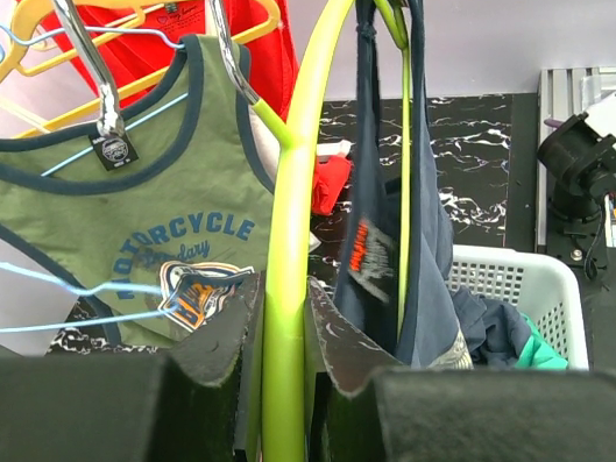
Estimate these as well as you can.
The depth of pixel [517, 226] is 66.9 centimetres.
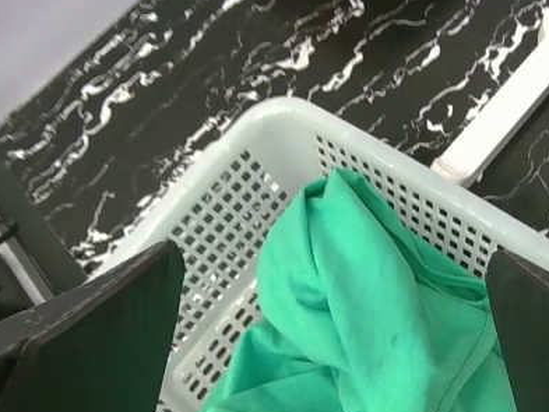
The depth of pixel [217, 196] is 40.1 centimetres.
